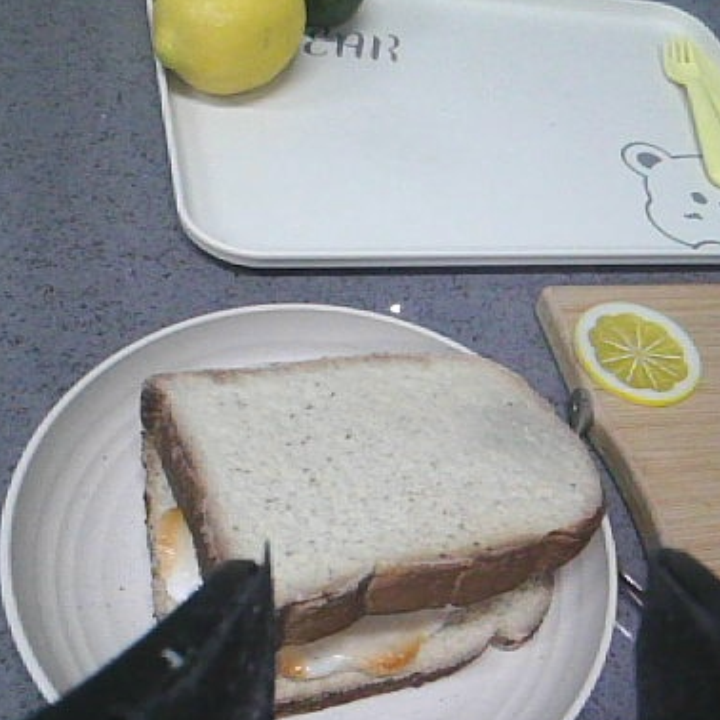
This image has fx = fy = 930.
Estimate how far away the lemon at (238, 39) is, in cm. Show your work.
Real size: about 7.3 cm
Opposite edges: (153, 39), (301, 39)
Apparent size = 301 - 153 = 148 px
Distance from the camera = focal length * real size / apparent size = 930 * 7.3 / 148 = 45.9 cm
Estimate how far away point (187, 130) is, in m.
0.463
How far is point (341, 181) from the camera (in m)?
0.466
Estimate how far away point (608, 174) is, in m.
0.529
